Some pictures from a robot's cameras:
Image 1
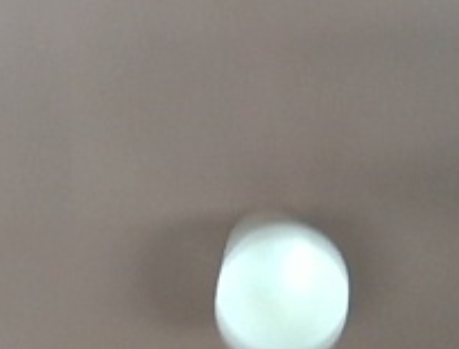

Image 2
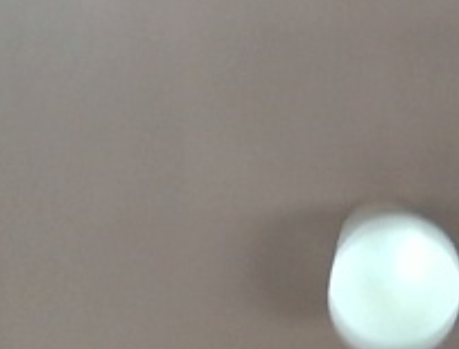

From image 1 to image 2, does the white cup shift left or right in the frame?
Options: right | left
right
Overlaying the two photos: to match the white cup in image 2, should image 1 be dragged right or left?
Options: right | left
right
